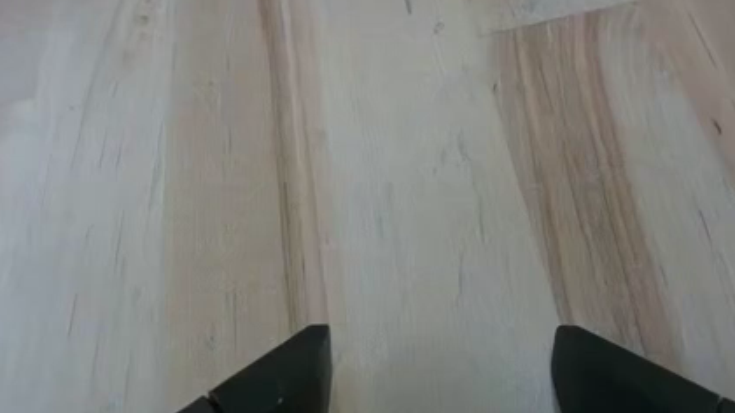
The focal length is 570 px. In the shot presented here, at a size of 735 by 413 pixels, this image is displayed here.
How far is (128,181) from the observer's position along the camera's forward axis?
0.499 feet

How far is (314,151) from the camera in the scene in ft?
0.475

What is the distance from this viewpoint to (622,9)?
14.9 cm

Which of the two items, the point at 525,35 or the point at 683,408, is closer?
the point at 683,408

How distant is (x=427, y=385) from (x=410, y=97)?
0.074m

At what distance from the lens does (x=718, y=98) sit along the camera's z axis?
0.130 m

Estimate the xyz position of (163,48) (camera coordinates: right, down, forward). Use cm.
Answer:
(-6.1, -4.7, 17.6)

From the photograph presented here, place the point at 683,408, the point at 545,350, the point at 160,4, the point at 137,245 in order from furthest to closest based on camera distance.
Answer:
the point at 160,4, the point at 137,245, the point at 545,350, the point at 683,408

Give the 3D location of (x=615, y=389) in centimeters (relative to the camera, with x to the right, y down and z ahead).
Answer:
(3.6, 2.7, 7.9)

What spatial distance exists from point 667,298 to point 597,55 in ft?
0.216

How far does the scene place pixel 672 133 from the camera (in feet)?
0.418

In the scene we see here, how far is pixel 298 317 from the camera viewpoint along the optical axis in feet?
0.402

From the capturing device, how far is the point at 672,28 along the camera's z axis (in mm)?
143

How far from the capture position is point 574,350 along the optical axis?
9.3 centimetres

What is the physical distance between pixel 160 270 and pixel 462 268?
7.1 centimetres

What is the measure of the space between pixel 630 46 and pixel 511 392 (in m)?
0.093

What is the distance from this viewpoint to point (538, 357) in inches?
4.25

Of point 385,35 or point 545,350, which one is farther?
point 385,35

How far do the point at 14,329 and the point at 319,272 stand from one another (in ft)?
0.245

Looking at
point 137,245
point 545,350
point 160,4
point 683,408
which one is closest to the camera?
point 683,408

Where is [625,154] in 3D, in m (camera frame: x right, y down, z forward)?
(0.059, -0.012, 0.127)

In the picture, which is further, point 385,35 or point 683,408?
point 385,35

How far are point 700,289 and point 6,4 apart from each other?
229mm
